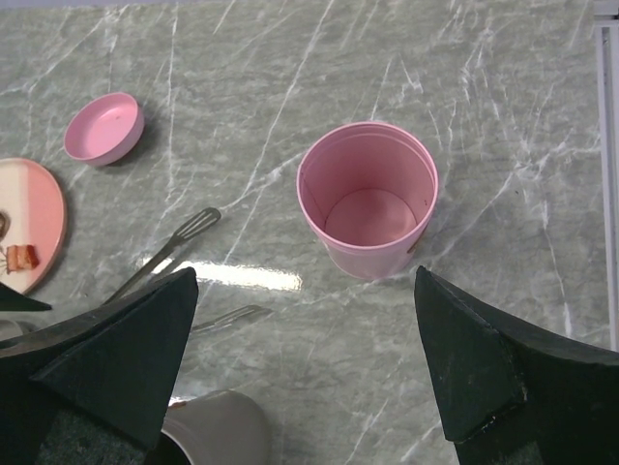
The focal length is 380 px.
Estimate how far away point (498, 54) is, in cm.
46.6
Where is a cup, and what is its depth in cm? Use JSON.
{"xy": [368, 194], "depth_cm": 43.9}
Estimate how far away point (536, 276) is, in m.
0.395
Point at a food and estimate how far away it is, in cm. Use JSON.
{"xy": [21, 256], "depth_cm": 48.6}
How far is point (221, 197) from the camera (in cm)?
47.9
